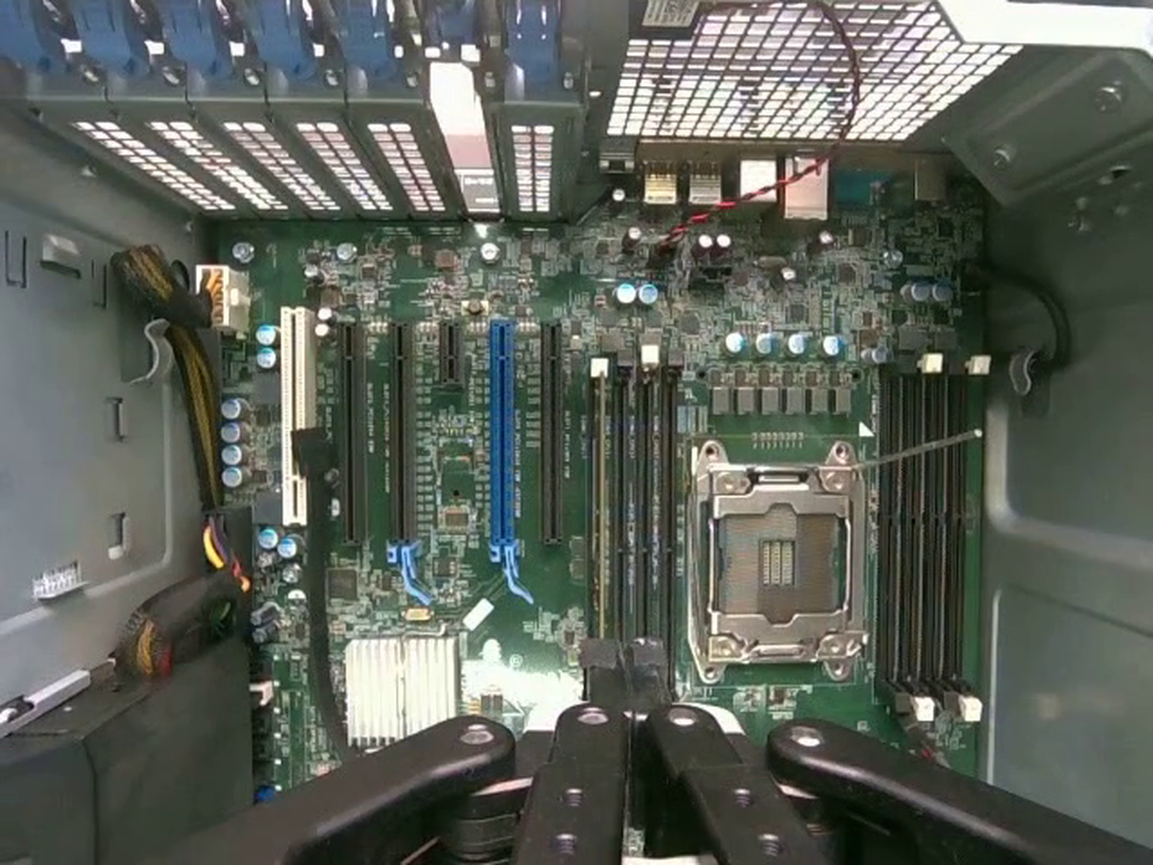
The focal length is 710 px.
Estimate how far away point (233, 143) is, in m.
0.21
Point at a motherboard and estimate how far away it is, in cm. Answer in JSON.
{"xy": [606, 431], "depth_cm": 29.5}
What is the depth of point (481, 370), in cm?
29.4
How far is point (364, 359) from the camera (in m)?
0.29
